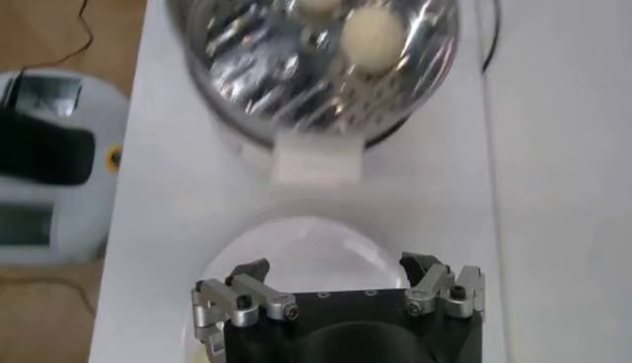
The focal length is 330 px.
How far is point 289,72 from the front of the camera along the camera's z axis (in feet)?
1.233

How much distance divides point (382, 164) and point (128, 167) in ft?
1.273

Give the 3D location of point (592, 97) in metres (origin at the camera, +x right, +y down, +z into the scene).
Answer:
(0.541, -0.178, 0.635)

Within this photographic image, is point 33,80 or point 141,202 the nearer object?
point 141,202

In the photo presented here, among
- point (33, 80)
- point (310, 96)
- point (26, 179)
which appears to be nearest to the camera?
point (310, 96)

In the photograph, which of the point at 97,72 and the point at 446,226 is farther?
the point at 97,72

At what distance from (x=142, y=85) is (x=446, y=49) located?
0.434m

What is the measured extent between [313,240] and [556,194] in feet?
1.469

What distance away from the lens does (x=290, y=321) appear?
0.143m

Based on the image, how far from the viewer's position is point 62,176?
0.883m

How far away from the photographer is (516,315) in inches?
20.37

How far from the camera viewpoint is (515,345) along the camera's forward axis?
19.92 inches

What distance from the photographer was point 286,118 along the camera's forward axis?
0.365 meters

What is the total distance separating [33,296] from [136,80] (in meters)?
0.909

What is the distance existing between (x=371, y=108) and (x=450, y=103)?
11.02 inches

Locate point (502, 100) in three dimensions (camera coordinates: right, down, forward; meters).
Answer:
(0.338, -0.161, 0.595)

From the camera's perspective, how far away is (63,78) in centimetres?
97.3

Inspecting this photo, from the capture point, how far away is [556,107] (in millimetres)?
615

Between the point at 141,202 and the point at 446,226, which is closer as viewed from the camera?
the point at 141,202

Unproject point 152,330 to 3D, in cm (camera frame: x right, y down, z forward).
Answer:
(-21.9, 18.9, 42.6)

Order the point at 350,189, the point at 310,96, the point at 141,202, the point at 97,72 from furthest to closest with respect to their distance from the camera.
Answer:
the point at 97,72 > the point at 350,189 > the point at 141,202 > the point at 310,96

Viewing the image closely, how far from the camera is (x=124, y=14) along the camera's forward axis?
1260mm

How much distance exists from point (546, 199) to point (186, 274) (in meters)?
0.608
